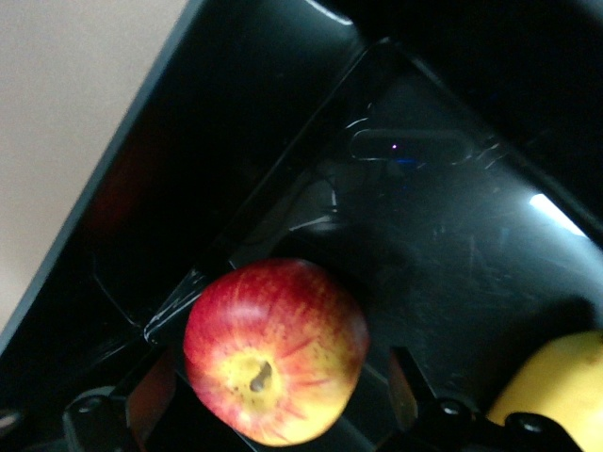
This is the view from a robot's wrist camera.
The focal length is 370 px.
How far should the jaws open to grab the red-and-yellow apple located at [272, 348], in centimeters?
~7 centimeters
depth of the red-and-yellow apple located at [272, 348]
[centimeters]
~12 centimeters
